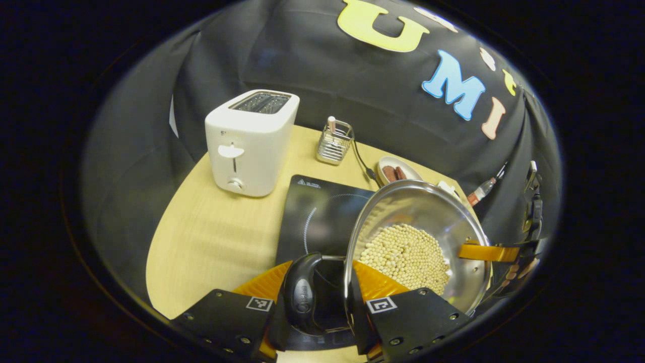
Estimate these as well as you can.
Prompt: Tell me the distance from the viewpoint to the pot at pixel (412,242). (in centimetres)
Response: 21.2 cm

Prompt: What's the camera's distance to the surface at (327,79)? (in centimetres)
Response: 44.8 cm

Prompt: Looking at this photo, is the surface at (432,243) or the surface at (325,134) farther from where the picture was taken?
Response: the surface at (325,134)

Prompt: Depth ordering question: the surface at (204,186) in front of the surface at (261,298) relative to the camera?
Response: no

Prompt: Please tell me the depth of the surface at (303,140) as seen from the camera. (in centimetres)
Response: 52.0 cm

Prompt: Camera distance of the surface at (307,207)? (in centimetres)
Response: 27.7 cm

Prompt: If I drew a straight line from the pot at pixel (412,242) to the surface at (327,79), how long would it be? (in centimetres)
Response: 58.8 cm

